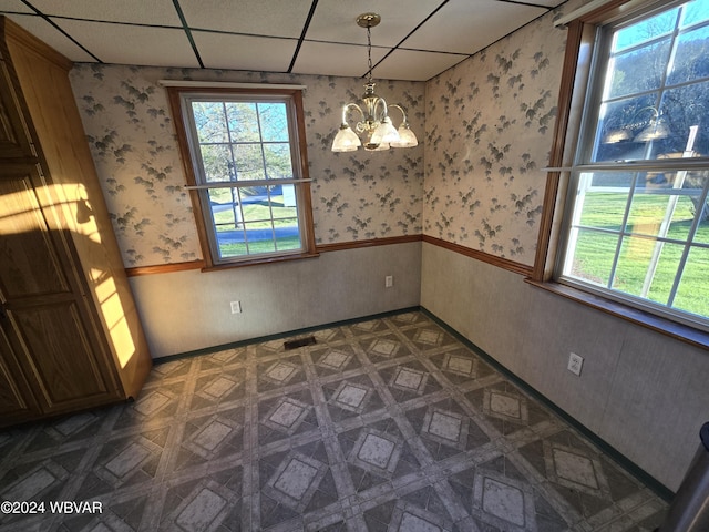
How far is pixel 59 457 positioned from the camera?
1710 mm

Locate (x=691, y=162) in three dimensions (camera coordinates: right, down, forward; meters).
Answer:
(1.35, -0.42, 1.17)

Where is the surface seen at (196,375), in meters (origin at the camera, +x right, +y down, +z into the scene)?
(-1.29, 0.89, 2.38)

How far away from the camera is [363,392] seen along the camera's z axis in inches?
83.4

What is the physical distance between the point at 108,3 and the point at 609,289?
2.78 metres

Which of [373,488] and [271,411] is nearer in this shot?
[373,488]

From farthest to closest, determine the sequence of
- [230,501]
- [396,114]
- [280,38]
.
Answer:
[396,114] > [280,38] > [230,501]

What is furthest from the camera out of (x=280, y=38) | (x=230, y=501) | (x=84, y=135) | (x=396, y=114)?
(x=396, y=114)

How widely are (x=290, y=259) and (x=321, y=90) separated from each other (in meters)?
1.46

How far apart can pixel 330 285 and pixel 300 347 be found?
653 mm

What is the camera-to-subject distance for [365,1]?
4.48 ft

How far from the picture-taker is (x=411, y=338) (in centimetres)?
279

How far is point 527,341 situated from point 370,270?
1.52 metres

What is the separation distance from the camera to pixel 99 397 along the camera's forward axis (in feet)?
6.57

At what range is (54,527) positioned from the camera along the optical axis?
1354 millimetres

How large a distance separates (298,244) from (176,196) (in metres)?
1.04

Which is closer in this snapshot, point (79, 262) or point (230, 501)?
point (230, 501)

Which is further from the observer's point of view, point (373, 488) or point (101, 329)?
point (101, 329)

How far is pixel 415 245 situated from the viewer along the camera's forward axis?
3.11 m

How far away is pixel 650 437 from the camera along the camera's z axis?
139 cm

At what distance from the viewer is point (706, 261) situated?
1.20 metres

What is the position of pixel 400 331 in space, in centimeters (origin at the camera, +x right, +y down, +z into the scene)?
(46, 66, 291)

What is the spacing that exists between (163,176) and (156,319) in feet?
3.88
